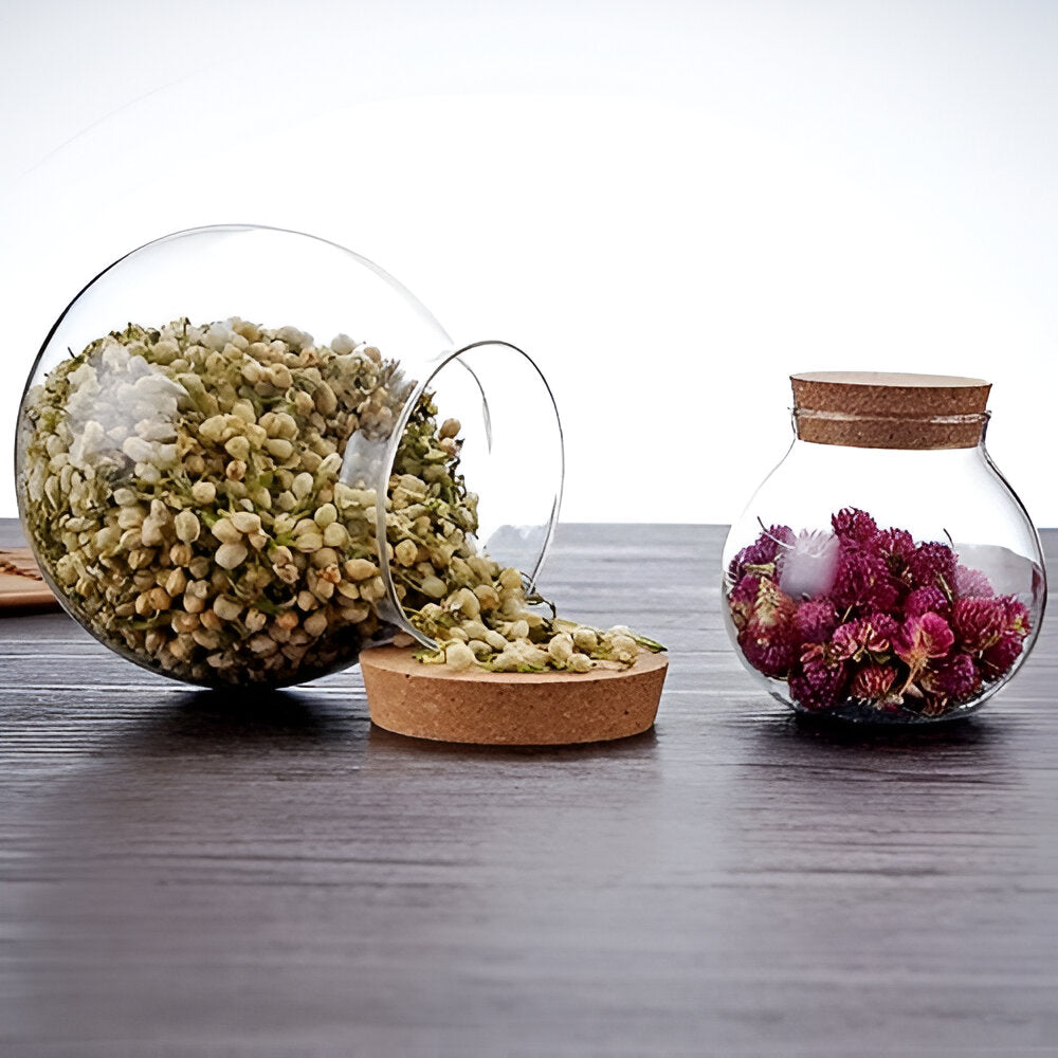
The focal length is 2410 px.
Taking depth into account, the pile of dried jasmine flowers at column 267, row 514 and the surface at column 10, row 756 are 0.114 m apart.
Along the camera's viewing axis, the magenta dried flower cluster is 0.782 m out.
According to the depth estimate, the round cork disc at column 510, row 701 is 0.779 m from the camera.
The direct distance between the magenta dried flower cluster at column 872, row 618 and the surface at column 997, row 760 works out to 0.061 m.
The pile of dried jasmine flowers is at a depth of 0.795 m.
